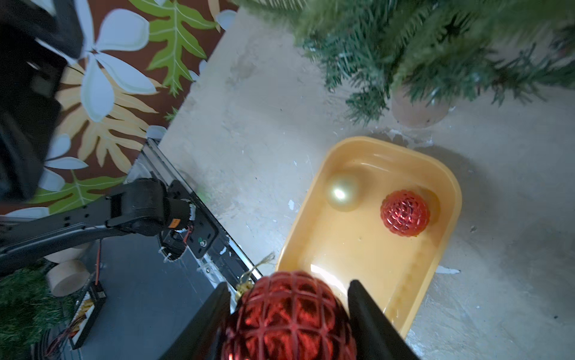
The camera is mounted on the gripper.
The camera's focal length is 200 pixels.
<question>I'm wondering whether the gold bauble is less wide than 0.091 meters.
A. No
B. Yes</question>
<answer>B.</answer>
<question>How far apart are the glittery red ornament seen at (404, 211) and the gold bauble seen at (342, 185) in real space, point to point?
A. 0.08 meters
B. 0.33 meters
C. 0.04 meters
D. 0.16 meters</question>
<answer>A.</answer>
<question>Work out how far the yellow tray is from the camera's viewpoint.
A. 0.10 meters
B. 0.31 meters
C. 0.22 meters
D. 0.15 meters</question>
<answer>B.</answer>
